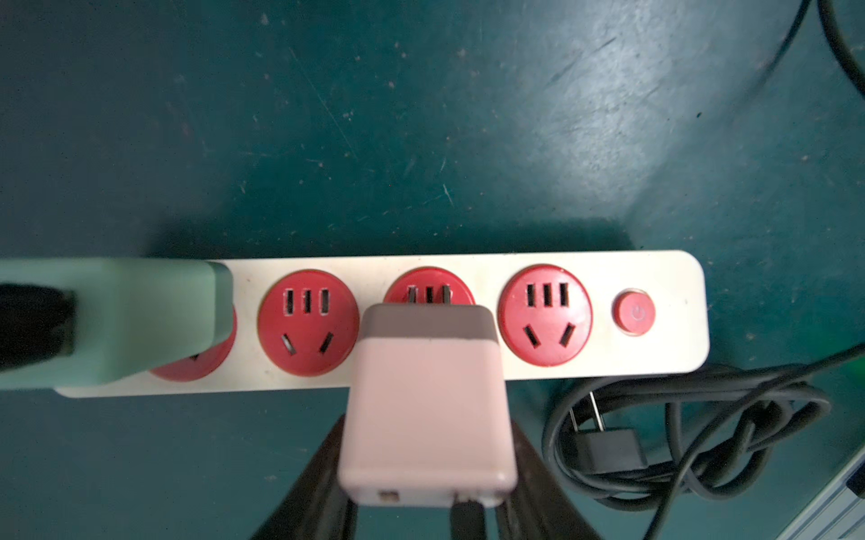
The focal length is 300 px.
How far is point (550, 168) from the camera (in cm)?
12.7
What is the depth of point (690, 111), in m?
0.121
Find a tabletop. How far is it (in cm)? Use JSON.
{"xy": [422, 118], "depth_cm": 11.6}
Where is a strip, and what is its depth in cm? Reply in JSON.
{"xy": [609, 280], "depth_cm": 13.0}
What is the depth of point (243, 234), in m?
0.131
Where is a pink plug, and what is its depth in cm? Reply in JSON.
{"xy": [424, 397], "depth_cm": 7.5}
